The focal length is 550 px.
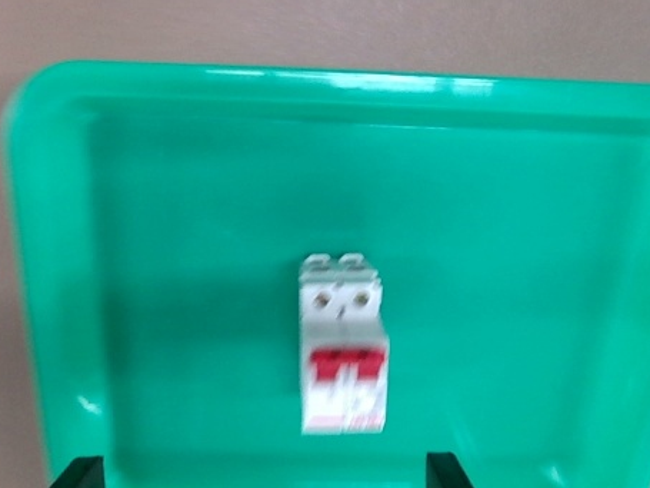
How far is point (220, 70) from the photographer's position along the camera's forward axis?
0.757 feet

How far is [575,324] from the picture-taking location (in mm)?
310

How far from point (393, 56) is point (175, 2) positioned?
103 millimetres

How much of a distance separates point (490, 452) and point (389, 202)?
0.17m

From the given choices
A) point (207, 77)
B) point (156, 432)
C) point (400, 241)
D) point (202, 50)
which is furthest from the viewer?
point (156, 432)

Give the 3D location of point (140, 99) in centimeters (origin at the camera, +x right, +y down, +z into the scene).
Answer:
(-8.0, -6.3, 24.0)

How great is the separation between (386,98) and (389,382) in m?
0.16

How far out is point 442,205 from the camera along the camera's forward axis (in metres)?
0.28

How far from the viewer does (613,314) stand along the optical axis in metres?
0.31

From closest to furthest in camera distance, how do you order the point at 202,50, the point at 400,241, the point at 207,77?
the point at 207,77, the point at 202,50, the point at 400,241

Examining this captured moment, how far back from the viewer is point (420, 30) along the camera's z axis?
260 millimetres

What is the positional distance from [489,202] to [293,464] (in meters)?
0.19

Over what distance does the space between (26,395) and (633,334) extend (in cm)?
33.5

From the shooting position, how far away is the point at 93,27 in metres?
0.25

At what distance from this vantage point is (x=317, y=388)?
0.24 metres

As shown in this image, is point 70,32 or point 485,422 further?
point 485,422

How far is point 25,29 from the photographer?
24.7 centimetres

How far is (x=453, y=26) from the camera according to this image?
260mm

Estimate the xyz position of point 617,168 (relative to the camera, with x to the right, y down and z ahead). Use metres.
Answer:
(0.147, -0.038, 0.285)

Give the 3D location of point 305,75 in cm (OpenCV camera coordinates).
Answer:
(-0.9, -7.0, 23.3)

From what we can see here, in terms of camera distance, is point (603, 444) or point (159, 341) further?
point (603, 444)

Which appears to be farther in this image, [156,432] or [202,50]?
[156,432]

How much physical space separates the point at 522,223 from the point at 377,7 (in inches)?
5.09
